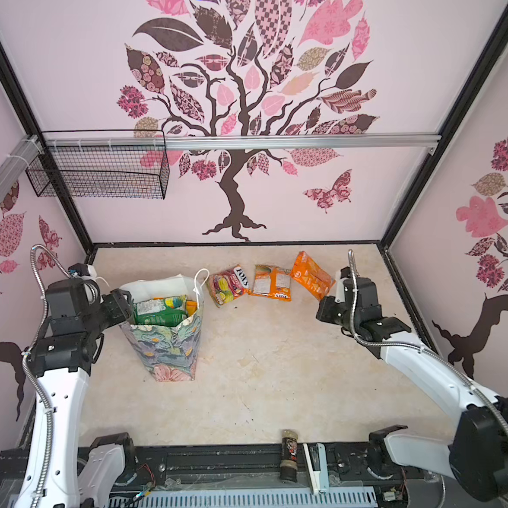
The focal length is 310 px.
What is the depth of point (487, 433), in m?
0.41
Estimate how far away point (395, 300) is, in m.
1.07
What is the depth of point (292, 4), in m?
0.71
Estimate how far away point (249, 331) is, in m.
1.01
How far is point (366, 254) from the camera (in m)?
1.21
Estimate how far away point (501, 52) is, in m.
0.76
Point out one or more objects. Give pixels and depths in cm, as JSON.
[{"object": "black wire basket", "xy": [87, 162], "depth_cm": 96.1}, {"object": "brown cylindrical bottle", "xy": [288, 465], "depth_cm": 73.3}, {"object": "white clip bracket", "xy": [320, 482], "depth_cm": 70.7}, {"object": "grey slotted cable duct", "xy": [227, 500], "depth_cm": 71.3}]
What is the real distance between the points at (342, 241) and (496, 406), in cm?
87.0
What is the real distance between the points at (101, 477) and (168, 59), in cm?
92.4
